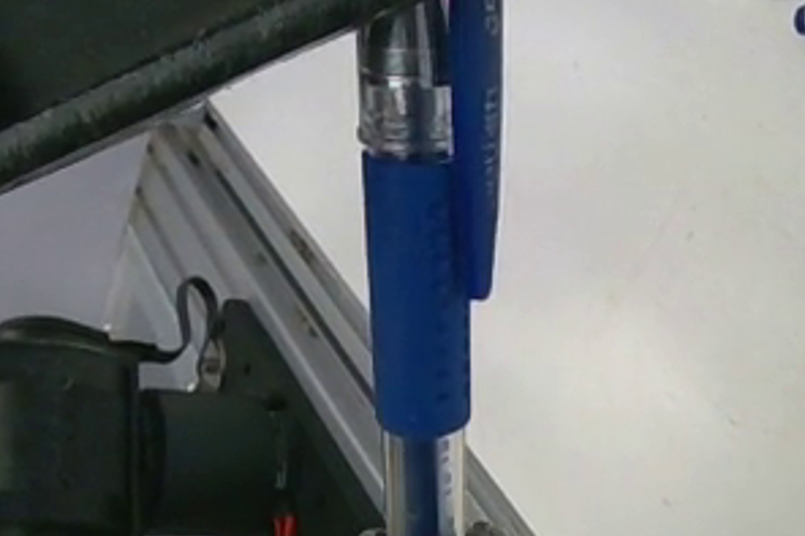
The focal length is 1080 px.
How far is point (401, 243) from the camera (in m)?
0.102
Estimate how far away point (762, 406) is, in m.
0.262
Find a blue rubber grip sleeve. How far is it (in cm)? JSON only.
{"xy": [420, 306], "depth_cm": 10.4}
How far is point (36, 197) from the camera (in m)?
0.655
